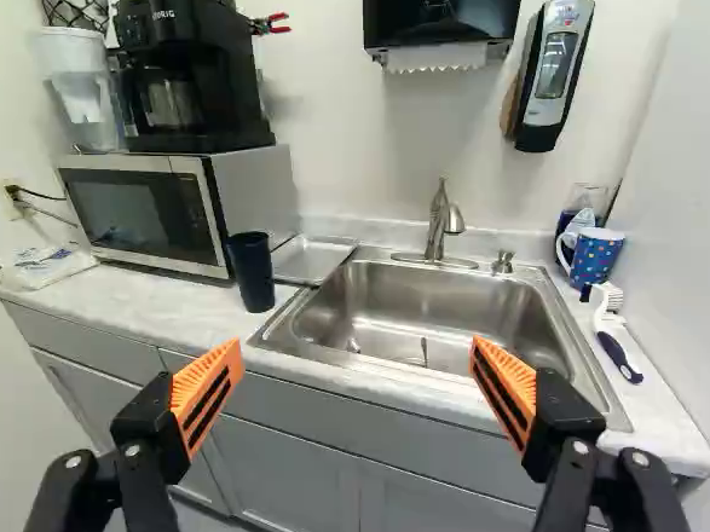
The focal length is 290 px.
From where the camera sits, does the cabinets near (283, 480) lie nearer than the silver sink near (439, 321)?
Yes.
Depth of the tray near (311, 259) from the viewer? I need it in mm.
884 mm.
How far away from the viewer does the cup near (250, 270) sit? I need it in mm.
604 mm.
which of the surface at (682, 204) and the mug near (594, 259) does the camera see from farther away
The mug near (594, 259).
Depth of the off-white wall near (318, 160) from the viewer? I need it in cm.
96.7 cm.
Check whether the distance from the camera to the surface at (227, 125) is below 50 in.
Yes.
